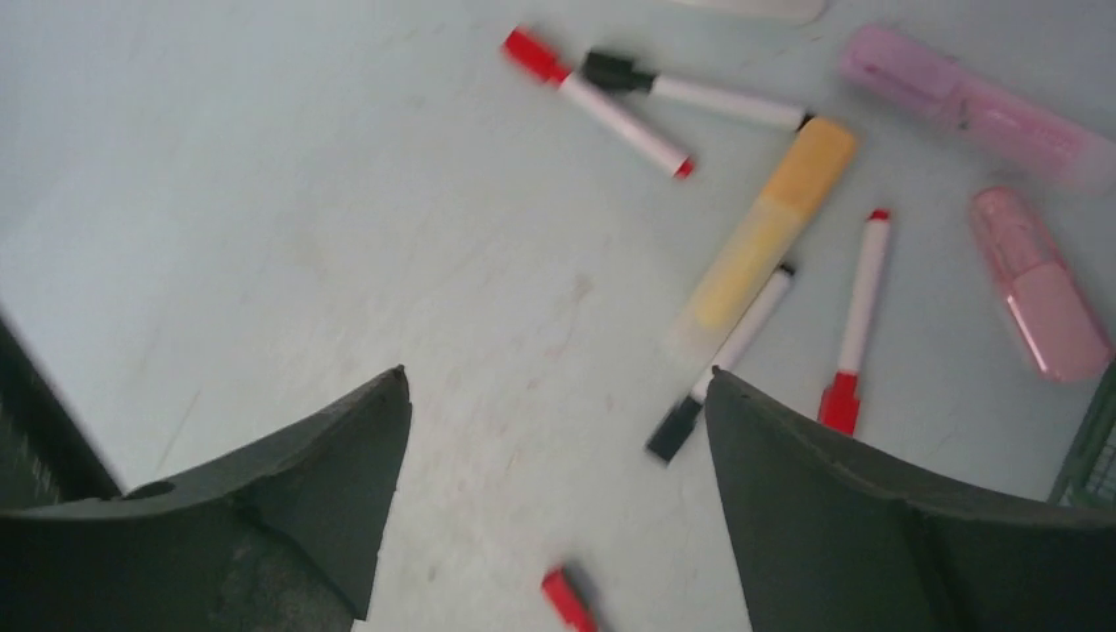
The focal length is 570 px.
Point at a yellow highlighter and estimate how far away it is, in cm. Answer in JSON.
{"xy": [823, 150], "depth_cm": 23.7}
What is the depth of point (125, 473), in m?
0.310
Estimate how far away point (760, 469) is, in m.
0.106
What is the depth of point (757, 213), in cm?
24.6
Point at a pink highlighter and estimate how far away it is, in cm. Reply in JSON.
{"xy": [888, 62], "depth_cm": 23.6}
